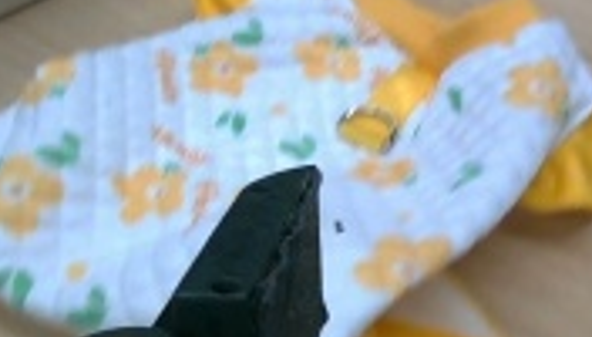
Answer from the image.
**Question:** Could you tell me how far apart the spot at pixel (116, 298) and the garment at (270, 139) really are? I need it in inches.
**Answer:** 3.6 in.

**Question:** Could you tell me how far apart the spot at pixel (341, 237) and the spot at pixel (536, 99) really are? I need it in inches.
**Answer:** 3.6 in.

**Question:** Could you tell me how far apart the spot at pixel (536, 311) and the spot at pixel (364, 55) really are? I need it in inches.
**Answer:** 5.6 in.

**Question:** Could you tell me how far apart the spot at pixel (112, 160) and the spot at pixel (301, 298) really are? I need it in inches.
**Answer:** 8.3 in.

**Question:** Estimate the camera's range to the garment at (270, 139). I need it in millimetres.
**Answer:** 299 mm.

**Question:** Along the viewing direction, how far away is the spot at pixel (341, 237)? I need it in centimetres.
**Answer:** 22.7 cm.

